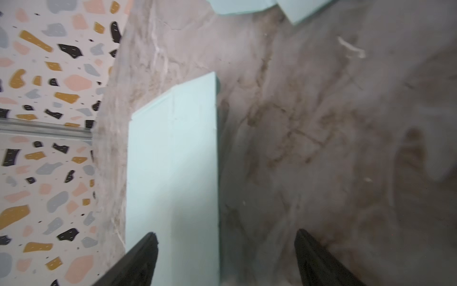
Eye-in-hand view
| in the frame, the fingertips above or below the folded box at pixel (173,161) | Below |
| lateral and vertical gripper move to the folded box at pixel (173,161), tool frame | Left by 36 mm and up by 30 mm |
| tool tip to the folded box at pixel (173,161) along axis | 38 mm |
